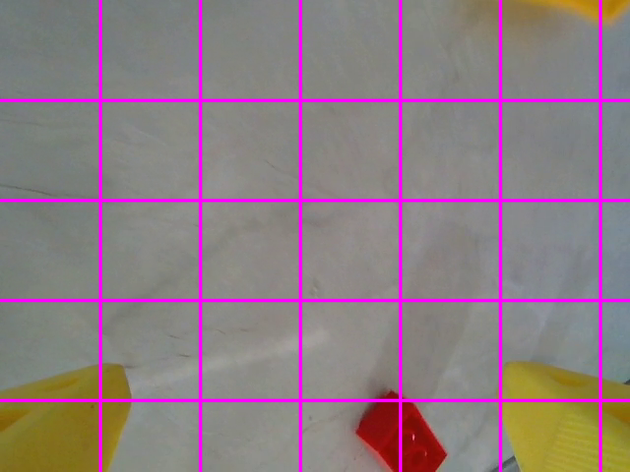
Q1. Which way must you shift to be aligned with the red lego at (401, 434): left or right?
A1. right

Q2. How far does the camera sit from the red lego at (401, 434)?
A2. 8.0 in

